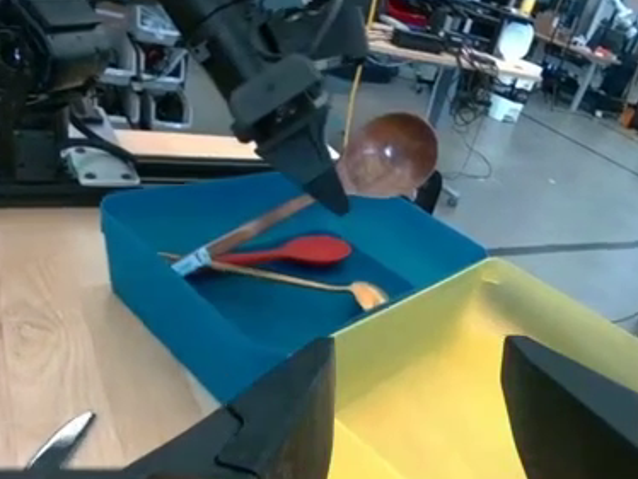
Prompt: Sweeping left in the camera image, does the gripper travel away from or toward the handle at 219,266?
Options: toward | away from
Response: toward

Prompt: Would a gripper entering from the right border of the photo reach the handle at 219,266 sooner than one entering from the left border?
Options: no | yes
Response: no

